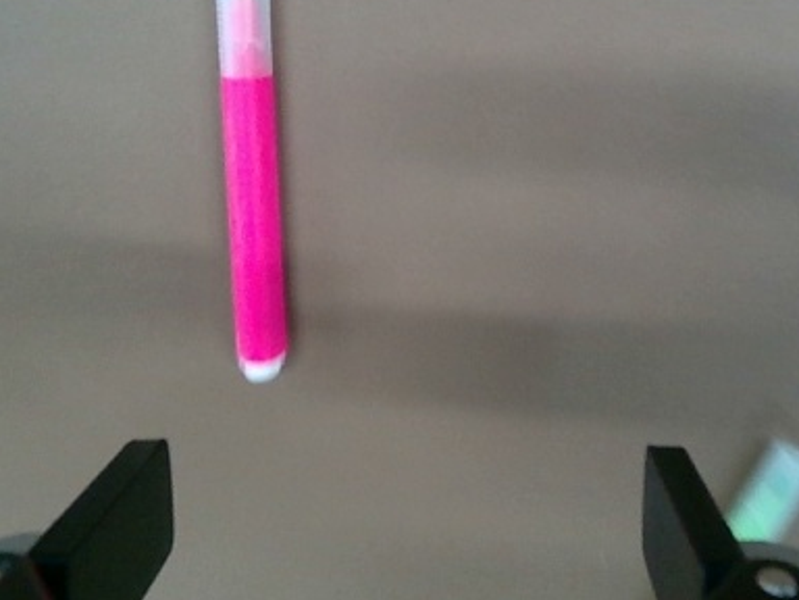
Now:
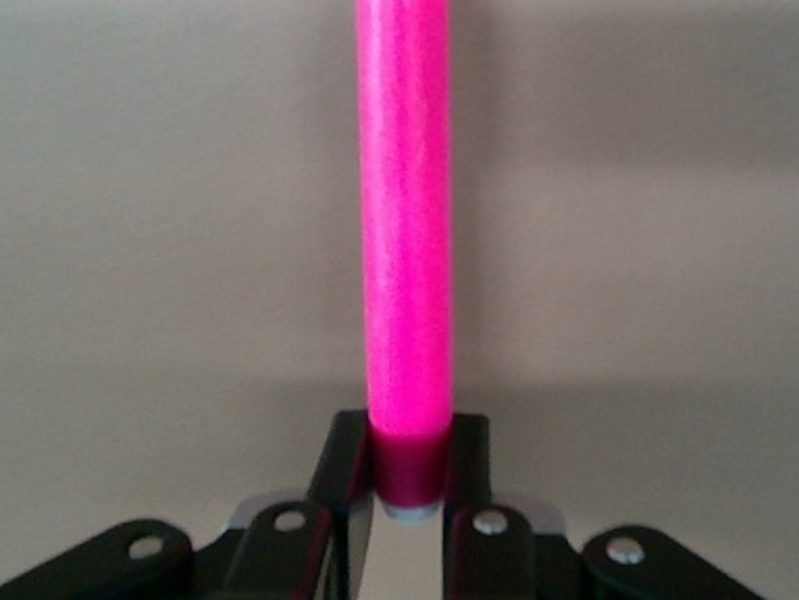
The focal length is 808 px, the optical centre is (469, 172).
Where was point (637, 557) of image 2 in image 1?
on the gripper
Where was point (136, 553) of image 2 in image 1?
on the gripper
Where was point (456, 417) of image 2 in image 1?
on the gripper
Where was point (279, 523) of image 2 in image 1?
on the gripper
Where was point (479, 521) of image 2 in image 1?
on the gripper
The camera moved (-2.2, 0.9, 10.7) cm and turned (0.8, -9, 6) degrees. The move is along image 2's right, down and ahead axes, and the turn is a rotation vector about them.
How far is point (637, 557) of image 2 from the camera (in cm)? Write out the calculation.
In image 1: it moves with the camera, so can't triangulate
Estimated depth ≈ 10.7 cm
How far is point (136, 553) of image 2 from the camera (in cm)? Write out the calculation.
In image 1: it moves with the camera, so can't triangulate
Estimated depth ≈ 10.9 cm
